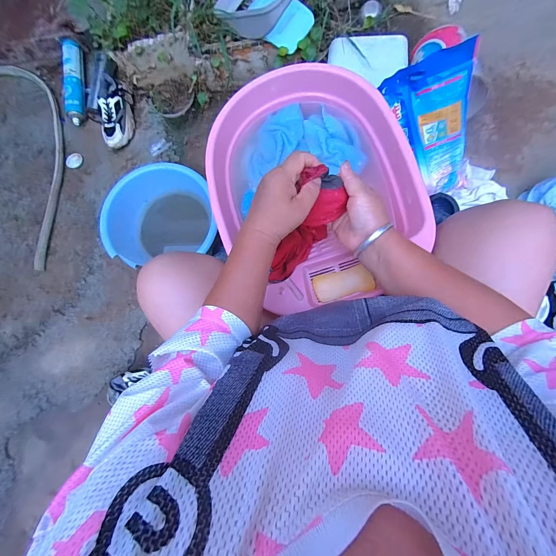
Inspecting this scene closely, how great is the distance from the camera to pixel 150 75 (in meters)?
0.946

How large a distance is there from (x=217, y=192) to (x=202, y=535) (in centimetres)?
48.9

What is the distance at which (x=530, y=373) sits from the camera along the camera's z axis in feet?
0.751

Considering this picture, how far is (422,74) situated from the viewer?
0.619 metres

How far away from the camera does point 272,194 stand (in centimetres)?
33.2

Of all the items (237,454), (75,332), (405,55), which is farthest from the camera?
(75,332)

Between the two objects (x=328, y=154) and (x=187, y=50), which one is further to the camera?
(x=187, y=50)

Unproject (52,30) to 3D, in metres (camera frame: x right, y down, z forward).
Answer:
(-0.780, -0.854, 0.951)

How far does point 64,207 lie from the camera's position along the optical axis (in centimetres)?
103.2

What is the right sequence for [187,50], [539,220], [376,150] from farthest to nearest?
[187,50], [376,150], [539,220]

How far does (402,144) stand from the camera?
474 mm

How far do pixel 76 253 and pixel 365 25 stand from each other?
4.053 feet

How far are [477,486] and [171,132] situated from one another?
1177mm

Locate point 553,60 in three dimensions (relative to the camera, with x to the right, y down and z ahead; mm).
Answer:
(832, -659, 833)

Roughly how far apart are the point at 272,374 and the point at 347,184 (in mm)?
268

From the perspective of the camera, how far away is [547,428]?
15.9 cm

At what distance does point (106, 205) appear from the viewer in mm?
832

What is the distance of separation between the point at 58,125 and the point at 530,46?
161.4cm

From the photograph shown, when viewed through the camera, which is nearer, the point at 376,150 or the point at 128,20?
the point at 376,150

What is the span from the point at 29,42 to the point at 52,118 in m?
0.274

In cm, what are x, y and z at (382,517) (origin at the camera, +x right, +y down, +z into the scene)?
(5.6, 13.0, 14.9)

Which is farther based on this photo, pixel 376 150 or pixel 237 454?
pixel 376 150

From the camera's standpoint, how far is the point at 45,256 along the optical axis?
100.1cm
